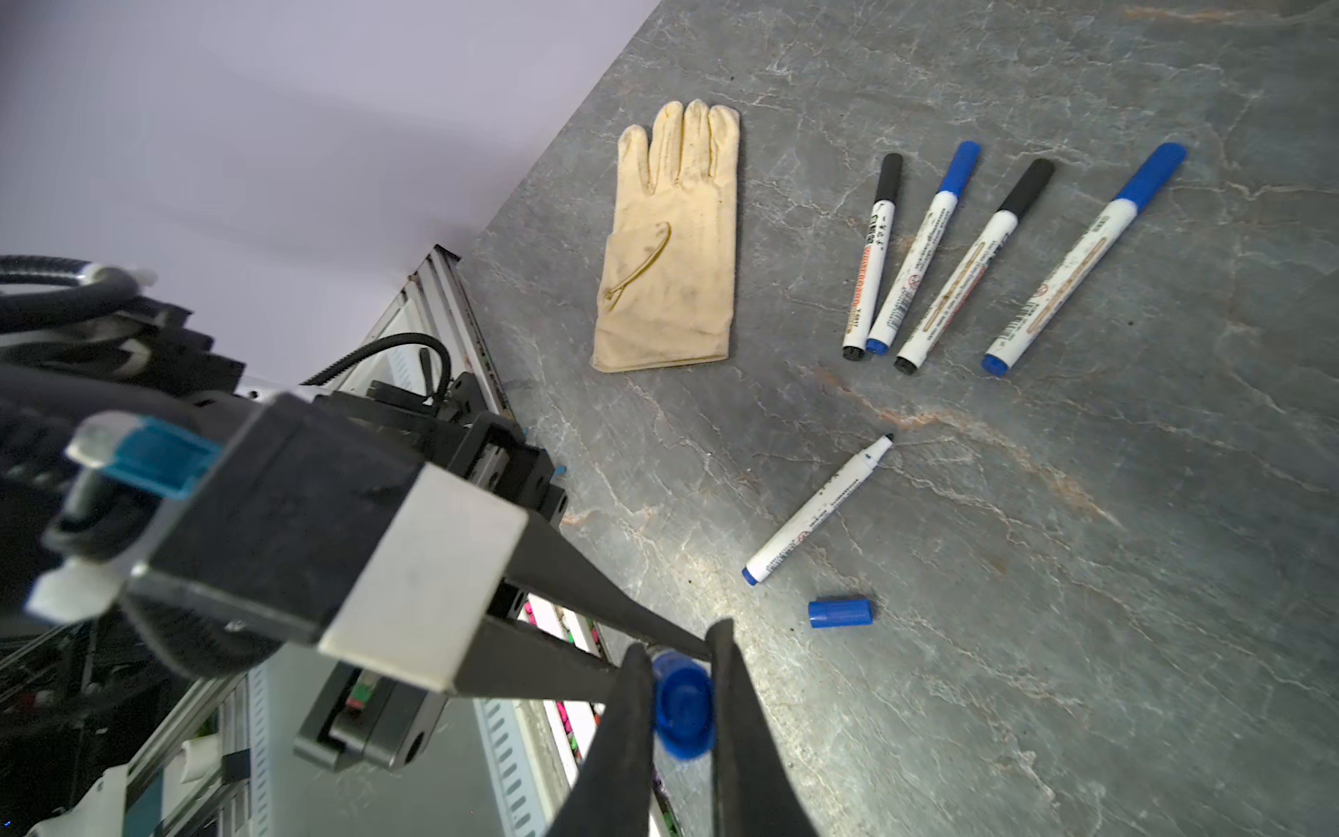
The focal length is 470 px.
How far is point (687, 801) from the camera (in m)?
0.297
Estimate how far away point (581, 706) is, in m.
0.355
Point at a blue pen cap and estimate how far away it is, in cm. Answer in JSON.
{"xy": [1155, 172], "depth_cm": 24.4}
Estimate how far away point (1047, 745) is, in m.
0.221
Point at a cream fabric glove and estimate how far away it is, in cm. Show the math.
Position in the image: (667, 286)
Opposite edges: (659, 366), (684, 107)
Size in the image = √((684 − 659)² + (366 − 107)²) = 260 px
True size ≈ 24.3 cm
Depth = focal length × true size ÷ size in the image = 470 × 24.3 ÷ 260 = 43.9 cm
